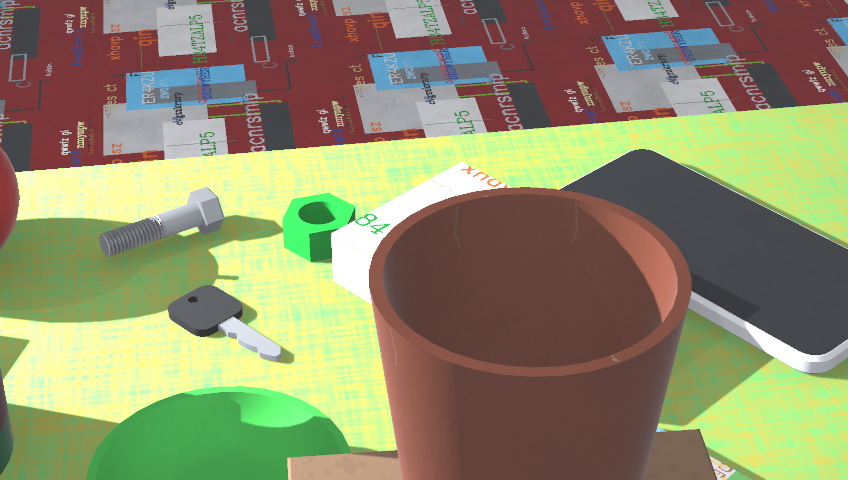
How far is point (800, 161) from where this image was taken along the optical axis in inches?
28.33

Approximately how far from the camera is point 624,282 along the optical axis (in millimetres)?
394

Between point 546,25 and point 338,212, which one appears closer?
point 338,212

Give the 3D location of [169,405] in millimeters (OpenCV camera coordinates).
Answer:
(-84, 55, 562)

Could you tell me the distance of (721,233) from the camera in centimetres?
66.1

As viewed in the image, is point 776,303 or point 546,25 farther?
point 546,25

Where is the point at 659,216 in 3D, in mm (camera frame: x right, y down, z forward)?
(93, -9, 671)

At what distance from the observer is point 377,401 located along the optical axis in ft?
1.940

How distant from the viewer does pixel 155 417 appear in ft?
1.836

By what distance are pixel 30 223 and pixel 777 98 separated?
2.031 meters

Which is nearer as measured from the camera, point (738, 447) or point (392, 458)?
point (392, 458)

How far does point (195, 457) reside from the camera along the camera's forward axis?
1.840ft

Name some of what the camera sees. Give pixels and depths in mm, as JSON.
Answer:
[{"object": "bolt", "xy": [167, 223], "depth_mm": 664}, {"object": "phone", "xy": [739, 258], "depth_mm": 647}]

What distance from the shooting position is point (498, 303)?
1.341 ft

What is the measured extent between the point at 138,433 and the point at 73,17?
2.346m

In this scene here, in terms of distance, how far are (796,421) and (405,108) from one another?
200.1cm

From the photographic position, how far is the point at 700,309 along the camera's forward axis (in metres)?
0.628

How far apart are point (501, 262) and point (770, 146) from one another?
354mm
